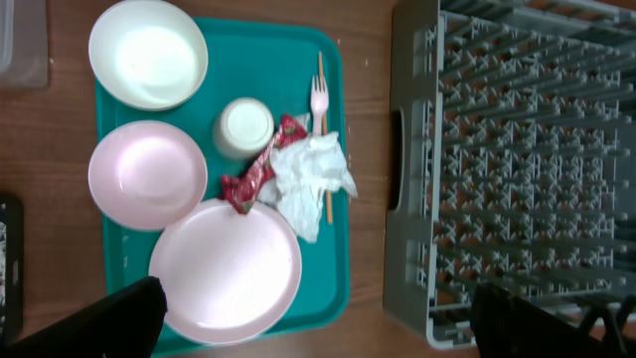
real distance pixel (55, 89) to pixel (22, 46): 5.2 centimeters
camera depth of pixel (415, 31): 43.9 centimeters
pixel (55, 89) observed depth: 36.7 centimeters
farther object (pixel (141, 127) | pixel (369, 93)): pixel (369, 93)
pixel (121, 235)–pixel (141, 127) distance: 13.5 centimeters
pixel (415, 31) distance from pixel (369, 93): 10.4 centimeters
